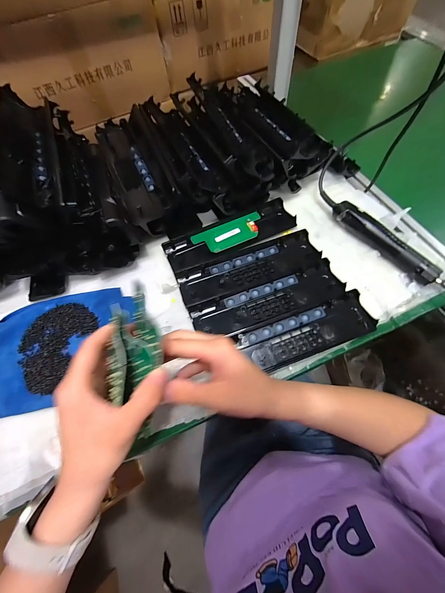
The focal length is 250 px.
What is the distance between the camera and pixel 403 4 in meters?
1.083

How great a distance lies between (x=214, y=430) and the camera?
51.8 cm

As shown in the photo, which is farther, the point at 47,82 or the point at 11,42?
the point at 47,82

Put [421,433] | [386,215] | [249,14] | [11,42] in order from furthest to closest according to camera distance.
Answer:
[249,14], [11,42], [386,215], [421,433]

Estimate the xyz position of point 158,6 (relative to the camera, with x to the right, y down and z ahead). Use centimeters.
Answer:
(-19.4, -88.4, 76.5)

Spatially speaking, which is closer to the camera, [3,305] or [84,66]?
[3,305]

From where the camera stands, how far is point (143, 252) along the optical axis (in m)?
0.472

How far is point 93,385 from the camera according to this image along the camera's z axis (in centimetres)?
20.5

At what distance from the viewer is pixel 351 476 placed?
0.356 meters

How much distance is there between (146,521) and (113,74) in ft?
5.060

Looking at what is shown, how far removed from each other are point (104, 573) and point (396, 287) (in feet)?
3.929

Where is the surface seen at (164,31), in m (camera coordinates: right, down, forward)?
(-0.188, -0.861, 0.814)

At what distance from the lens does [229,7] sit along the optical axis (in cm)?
83.0

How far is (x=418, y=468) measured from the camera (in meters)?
0.246

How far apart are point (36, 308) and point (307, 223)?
19.74 inches

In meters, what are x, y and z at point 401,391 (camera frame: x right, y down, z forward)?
(0.638, 0.339, 0.894)

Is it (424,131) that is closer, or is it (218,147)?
(218,147)

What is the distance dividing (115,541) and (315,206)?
47.72 inches

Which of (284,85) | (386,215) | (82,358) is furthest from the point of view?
(284,85)

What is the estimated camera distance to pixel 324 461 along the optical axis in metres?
0.383

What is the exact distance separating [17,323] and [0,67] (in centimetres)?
80.1

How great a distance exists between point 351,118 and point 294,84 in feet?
0.708

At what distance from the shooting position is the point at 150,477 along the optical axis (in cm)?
96.2
